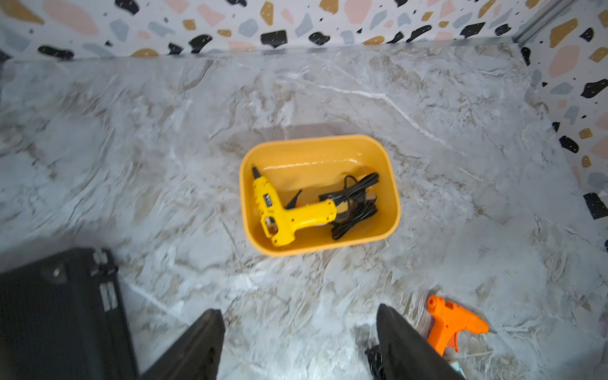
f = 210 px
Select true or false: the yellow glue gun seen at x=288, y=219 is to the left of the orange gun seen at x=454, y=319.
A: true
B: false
A: true
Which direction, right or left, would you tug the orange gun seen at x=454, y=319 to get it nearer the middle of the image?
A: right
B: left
B: left
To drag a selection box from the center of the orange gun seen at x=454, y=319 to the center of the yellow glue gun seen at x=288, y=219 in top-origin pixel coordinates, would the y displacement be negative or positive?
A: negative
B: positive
A: negative
